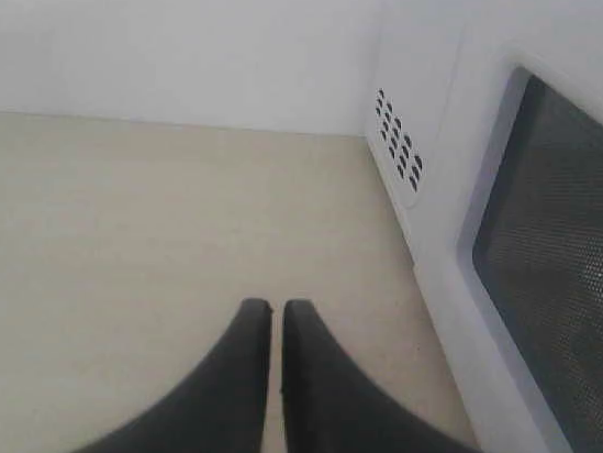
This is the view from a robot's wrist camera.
Prompt: Quick one: the point at 334,202 nearer the lens than the point at 423,294? True or false?
Response: false

Prompt: Quick one: the point at 371,262 nearer the lens than the point at 439,187? True or false?
Response: false

Prompt: Quick one: the point at 495,17 nearer the lens than the point at 212,391? True or false?
Response: false

Prompt: What's the spatial distance between the point at 334,202 and the point at 495,17?
Response: approx. 10.0 inches

Prompt: How far does the point at 486,155 lie from the point of view of this shot?
Response: approx. 13.2 inches

Prompt: Quick check: how far is the point at 486,155 from the point at 439,187?
Response: approx. 2.4 inches

